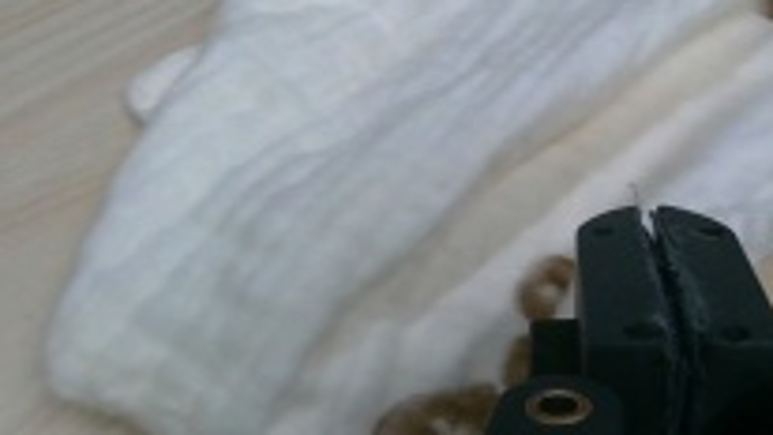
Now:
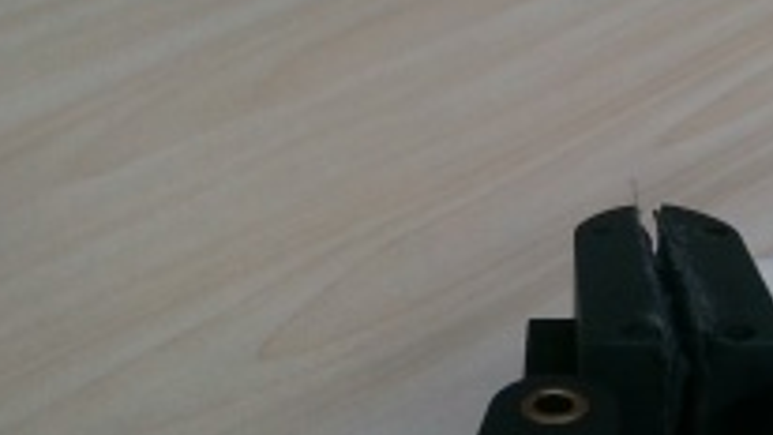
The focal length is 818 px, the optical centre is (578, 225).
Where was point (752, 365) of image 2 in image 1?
on the gripper
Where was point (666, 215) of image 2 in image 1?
on the gripper
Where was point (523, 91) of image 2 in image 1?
out of view
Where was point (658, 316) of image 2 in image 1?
on the gripper
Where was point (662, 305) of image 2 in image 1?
on the gripper
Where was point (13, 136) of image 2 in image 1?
out of view
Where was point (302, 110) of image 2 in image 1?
out of view
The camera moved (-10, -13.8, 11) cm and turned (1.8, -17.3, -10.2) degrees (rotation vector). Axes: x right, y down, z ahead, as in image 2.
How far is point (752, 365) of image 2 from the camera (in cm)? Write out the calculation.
In image 1: it moves with the camera, so can't triangulate
Estimated depth ~ 8.1 cm
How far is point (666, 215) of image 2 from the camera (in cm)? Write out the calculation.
In image 1: it moves with the camera, so can't triangulate
Estimated depth ~ 11.9 cm
